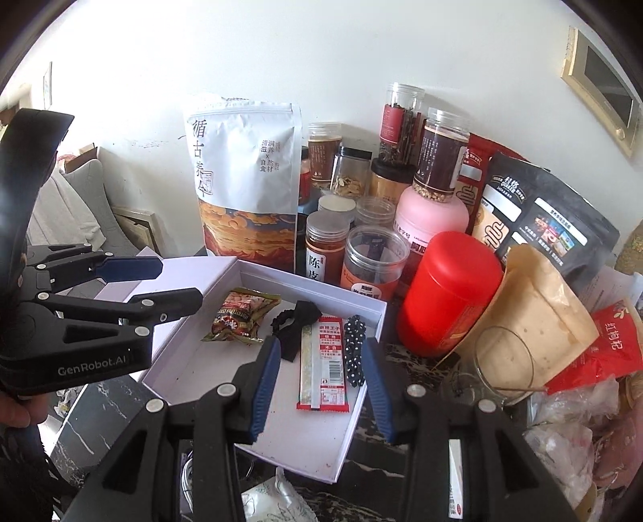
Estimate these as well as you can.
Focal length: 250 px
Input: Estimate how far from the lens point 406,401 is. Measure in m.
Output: around 0.071 m
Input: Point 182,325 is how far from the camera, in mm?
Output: around 261 mm
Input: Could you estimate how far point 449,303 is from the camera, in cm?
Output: around 24.0 cm
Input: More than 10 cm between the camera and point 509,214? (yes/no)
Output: yes
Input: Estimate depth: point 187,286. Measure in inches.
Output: around 12.5 in
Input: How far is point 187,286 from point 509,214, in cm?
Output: around 44.8 cm
